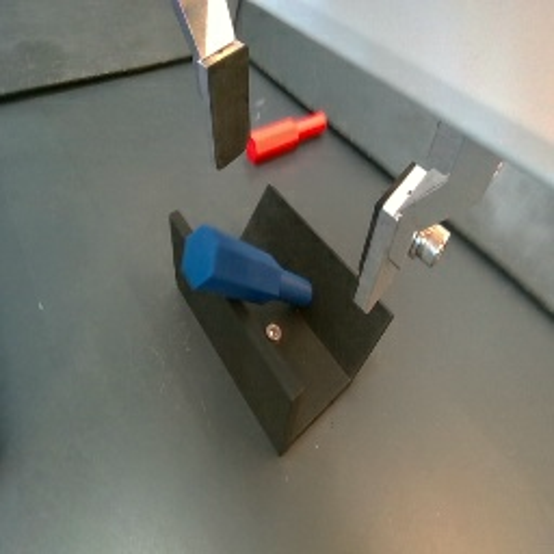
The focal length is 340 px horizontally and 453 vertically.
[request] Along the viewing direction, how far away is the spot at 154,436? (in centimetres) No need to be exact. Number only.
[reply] 19
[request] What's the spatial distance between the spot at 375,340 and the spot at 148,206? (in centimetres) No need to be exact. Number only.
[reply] 20
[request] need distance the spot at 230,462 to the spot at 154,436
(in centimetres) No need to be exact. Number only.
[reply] 4
